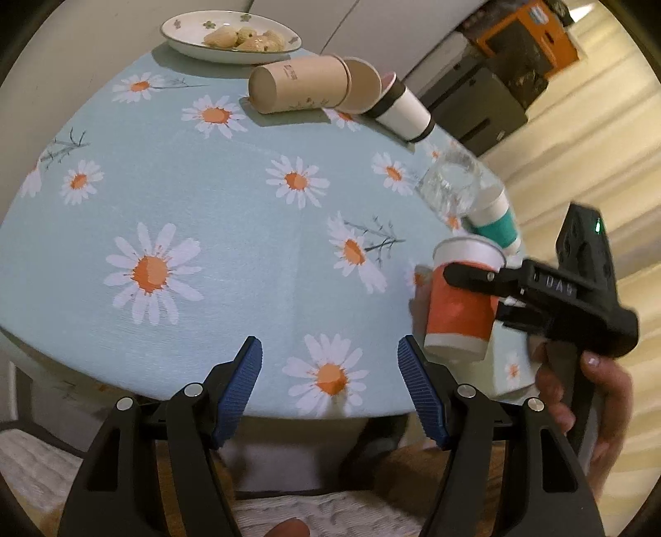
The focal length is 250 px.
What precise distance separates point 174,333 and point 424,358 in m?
0.129

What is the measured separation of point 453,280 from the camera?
0.181m

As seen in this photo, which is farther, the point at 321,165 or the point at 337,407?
the point at 321,165

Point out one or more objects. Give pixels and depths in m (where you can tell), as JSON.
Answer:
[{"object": "brown cup", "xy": [298, 84], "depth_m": 0.181}, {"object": "black-banded cup", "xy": [403, 111], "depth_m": 0.266}, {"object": "pink cup", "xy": [364, 84], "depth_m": 0.232}, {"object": "plate", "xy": [188, 37]}, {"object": "teal cup", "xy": [495, 223], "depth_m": 0.292}, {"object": "table", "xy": [173, 193], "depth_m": 0.145}]

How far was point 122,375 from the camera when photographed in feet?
0.320

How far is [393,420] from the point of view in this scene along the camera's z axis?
0.579m

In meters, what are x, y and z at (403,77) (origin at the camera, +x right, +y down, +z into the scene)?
(0.438, -1.209, 1.156)

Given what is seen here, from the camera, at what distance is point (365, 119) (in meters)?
0.294

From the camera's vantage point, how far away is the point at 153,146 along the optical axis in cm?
14.4

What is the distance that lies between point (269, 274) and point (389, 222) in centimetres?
13.4

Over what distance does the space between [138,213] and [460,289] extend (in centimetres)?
23.8

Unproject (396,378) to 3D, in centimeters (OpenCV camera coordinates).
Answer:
(5.1, 8.0, 18.5)

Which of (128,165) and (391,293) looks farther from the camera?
(391,293)

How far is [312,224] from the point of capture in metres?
0.193

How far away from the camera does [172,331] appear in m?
0.122

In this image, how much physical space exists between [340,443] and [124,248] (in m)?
0.636

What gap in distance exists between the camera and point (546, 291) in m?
0.115
